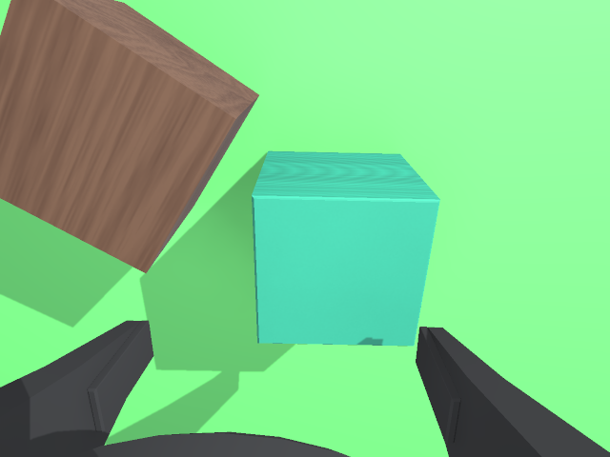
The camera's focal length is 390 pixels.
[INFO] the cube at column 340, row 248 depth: 4.7 inches
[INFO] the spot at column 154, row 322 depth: 7.9 inches
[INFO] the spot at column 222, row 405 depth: 8.9 inches
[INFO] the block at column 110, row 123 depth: 4.0 inches
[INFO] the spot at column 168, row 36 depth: 5.4 inches
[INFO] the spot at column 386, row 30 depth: 5.7 inches
